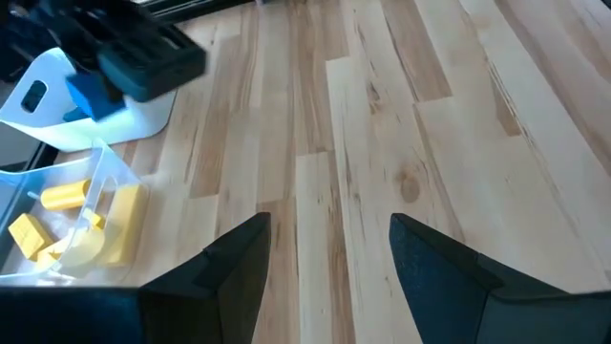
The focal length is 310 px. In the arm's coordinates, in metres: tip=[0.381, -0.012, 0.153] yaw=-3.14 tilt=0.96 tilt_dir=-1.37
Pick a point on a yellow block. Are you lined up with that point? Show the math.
Yellow block: pixel (29, 232)
Spot straight below the gripper: (377, 311)
Error right in the image ≈ -0.388 m
Error up in the image ≈ 0.097 m
Image right, in the arm's axes = (cos(yaw), sin(yaw)) = (cos(-3.14), sin(-3.14)) = (-1.000, -0.002)
Image up, in the arm's axes = (-sin(yaw), cos(yaw)) = (0.002, -1.000)
Move = error right × image right + error up × image up = -0.388 × (-1.000, -0.002) + 0.097 × (0.002, -1.000) = (0.388, -0.096) m
New position = tip + move = (0.381, -0.012) + (0.388, -0.096) = (0.769, -0.108) m
Distance to move = √(0.388² + (-0.096)²) = 0.400 m
Lined up (within 0.02 m)? 0.400 ≥ 0.02, so no
